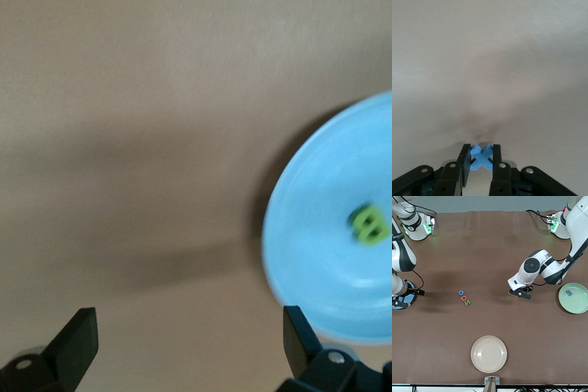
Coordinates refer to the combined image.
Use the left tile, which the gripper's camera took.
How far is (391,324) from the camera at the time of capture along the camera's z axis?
9.97 inches

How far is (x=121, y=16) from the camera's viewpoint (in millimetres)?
203

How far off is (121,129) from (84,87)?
0.036m

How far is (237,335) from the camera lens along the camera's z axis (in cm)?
27.7

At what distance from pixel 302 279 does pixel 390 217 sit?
0.084m

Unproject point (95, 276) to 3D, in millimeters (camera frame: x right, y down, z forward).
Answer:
(-81, 65, 260)

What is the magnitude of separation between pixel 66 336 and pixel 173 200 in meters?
0.132

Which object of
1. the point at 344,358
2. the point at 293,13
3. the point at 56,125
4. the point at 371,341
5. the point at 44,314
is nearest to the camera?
the point at 344,358

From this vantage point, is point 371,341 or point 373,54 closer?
point 373,54

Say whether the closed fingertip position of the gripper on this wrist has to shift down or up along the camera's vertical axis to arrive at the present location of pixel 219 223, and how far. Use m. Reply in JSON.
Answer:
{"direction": "up", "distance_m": 0.039}

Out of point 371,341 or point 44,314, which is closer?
point 371,341

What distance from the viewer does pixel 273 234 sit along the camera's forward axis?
0.226m

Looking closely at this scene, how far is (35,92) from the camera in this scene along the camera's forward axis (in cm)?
21.7

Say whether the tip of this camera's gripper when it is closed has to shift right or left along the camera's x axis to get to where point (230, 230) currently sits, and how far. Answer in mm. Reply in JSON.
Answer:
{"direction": "right", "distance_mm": 30}

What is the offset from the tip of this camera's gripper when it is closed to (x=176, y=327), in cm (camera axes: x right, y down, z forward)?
(-1.4, 5.5, 11.1)

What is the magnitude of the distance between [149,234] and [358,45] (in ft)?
0.659

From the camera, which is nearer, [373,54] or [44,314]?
[373,54]

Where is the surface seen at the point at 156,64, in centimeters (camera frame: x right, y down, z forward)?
(-2.6, -8.8, 21.1)

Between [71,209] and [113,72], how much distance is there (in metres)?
0.105

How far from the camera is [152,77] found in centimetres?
21.4

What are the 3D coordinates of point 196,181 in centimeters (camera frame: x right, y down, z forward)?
(0.1, -1.1, 23.5)

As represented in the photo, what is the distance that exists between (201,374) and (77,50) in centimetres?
28.6

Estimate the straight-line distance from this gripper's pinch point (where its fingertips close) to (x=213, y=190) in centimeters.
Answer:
9.9

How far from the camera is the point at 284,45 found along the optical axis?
20.7 cm

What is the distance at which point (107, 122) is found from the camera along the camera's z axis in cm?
22.3

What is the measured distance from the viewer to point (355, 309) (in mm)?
257

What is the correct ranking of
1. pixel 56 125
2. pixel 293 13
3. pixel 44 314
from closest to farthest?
pixel 293 13
pixel 56 125
pixel 44 314
